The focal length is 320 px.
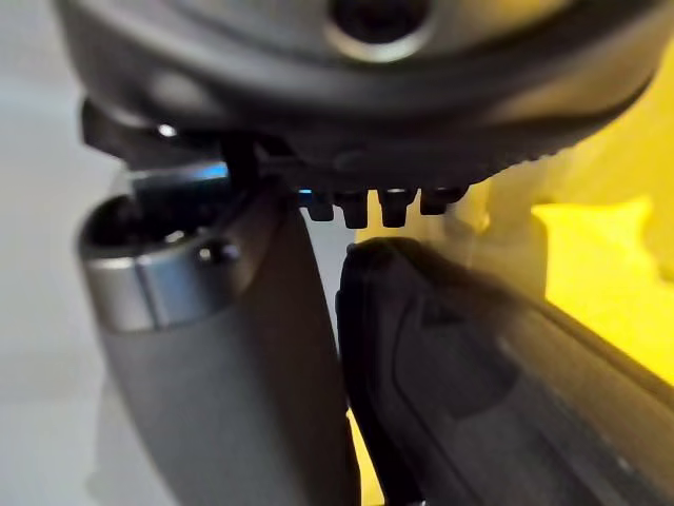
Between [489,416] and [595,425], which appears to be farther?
[489,416]

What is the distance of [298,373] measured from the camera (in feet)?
0.200

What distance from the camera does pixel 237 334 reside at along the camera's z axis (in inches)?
1.92

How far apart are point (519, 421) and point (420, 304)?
0.216 feet

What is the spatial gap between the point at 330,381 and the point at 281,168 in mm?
49

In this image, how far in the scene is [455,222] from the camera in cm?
17.9

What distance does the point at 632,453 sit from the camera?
7.2 cm

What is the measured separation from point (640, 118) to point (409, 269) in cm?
10.3

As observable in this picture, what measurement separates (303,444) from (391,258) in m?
0.125

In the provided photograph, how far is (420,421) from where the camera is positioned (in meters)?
0.144

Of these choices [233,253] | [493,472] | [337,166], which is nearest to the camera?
[233,253]

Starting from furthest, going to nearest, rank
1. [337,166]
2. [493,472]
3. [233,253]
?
[493,472] → [337,166] → [233,253]

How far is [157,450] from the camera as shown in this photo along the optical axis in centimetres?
5.5

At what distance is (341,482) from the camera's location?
7.8 centimetres

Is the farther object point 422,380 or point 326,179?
point 422,380

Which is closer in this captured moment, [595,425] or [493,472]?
[595,425]

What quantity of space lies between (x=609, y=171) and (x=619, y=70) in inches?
3.13

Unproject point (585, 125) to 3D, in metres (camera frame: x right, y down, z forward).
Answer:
(0.046, -0.026, 0.062)

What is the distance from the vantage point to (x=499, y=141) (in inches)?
2.38

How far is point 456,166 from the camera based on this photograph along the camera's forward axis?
0.232 ft

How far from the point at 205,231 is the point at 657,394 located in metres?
0.127

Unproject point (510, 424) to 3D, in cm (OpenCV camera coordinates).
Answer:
(5.2, 5.2, 10.0)

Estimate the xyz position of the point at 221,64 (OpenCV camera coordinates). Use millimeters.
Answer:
(-17, -27, 45)
